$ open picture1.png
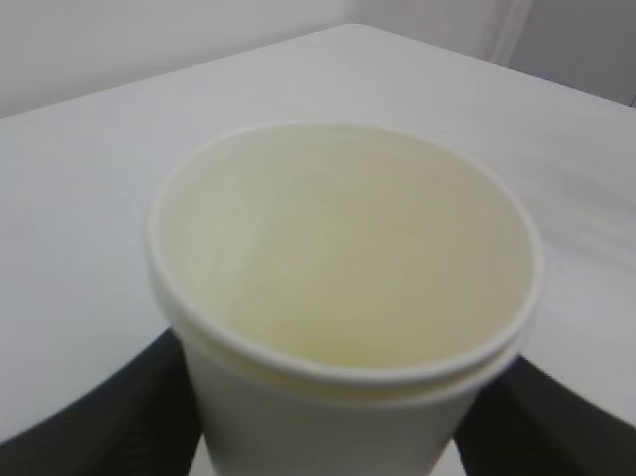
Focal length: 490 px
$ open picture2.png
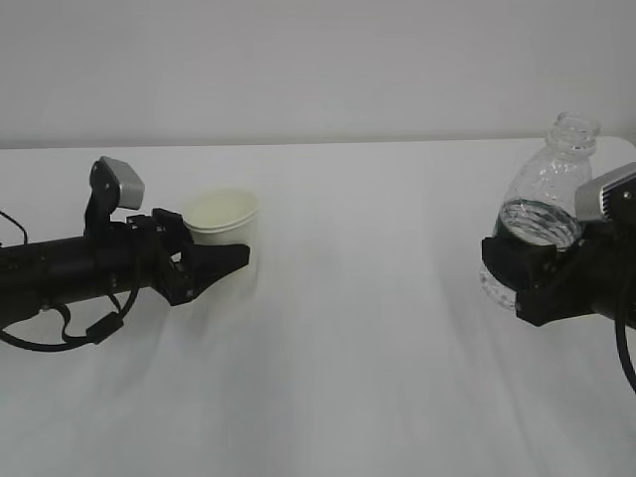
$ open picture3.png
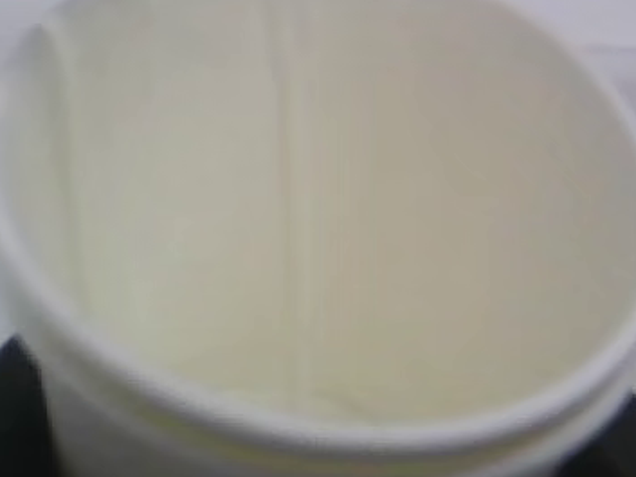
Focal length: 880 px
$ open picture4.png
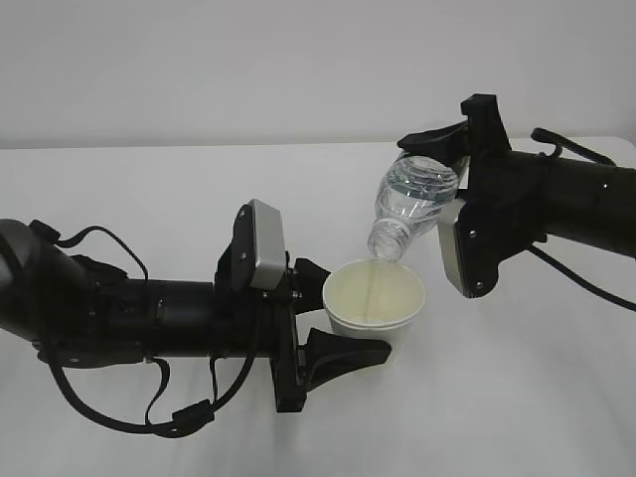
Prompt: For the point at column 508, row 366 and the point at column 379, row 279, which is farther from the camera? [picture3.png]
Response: I'd go with the point at column 379, row 279.

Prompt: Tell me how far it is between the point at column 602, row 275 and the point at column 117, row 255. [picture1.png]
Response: Around 28.8cm, point to point.

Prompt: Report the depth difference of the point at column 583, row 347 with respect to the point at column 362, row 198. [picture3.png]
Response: Looks like -3.2cm.

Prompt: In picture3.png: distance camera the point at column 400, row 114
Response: Looks like 12.7cm.

